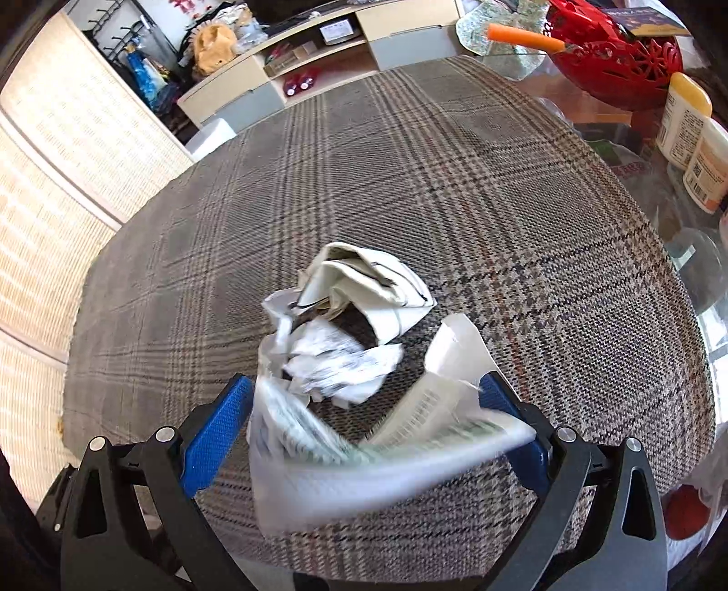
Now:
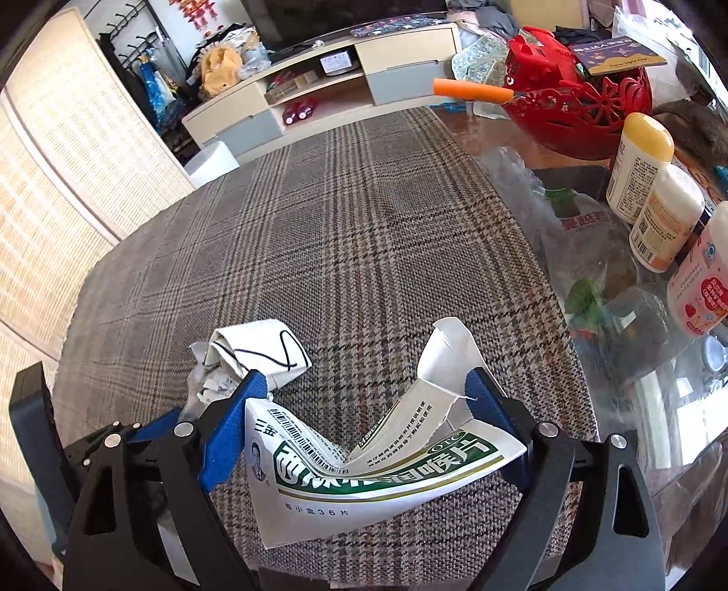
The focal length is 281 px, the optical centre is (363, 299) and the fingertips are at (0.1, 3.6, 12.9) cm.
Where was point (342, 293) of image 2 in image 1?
[451, 221]
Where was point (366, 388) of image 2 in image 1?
[513, 323]
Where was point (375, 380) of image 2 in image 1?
[520, 311]
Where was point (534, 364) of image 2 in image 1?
[651, 285]
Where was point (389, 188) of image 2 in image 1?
[465, 121]
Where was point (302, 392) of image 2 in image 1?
[430, 338]
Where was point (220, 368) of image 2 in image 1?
[322, 316]
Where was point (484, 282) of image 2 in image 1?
[592, 208]
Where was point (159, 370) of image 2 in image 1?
[197, 348]
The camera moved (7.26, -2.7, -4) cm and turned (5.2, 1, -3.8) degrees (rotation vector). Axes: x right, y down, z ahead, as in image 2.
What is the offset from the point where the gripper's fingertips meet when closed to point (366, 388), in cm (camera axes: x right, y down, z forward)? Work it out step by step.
Same point in image 1: (513, 323)
Lens distortion: too large to triangulate
Estimated depth ≈ 17.1 cm
Right of the camera ≈ 0.2 cm
Down from the camera ≈ 5.7 cm
Offset = (right, down, depth) - fingertips = (0.2, 5.7, 17.1) - (0.1, 3.6, 12.9) = (0.1, 2.1, 4.2) cm
Between the fingers? no
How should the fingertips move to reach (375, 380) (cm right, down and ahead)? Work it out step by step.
Same point in image 1: (520, 311)
Lens distortion: too large to triangulate
Estimated depth ≈ 17.2 cm
Right of the camera = (x - centre x) * depth / focal length = (375 - 363) * 17.2 / 281 = 0.7 cm
Down from the camera = (y - centre y) * depth / focal length = (380 - 299) * 17.2 / 281 = 5.0 cm
Offset = (right, down, depth) - fingertips = (0.7, 5.0, 17.2) - (0.1, 3.6, 12.9) = (0.6, 1.4, 4.3) cm
Between the fingers? no
